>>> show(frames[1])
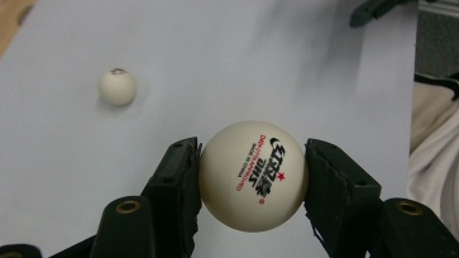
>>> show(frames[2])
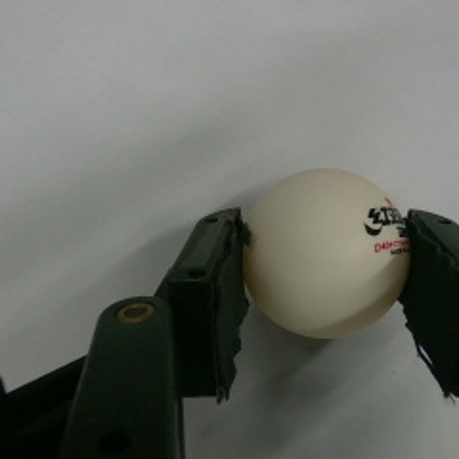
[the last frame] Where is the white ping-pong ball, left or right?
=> Right.
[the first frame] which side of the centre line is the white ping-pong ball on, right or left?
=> Left.
